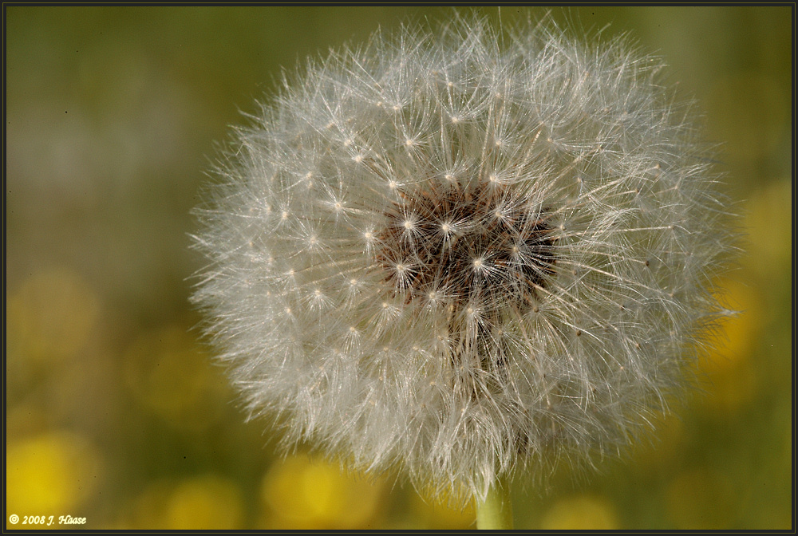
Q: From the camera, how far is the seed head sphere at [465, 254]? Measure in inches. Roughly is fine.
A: It's 2 inches away.
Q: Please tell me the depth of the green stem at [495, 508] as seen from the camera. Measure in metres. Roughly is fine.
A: Estimated at 0.06 metres.
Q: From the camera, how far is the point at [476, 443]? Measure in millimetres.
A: Maybe 59 millimetres.
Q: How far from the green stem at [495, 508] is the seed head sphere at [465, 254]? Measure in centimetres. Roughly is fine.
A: Straight line: 2 centimetres.
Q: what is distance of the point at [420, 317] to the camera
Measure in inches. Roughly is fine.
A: That's 2 inches.
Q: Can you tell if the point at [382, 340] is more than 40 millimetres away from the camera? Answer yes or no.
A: Yes
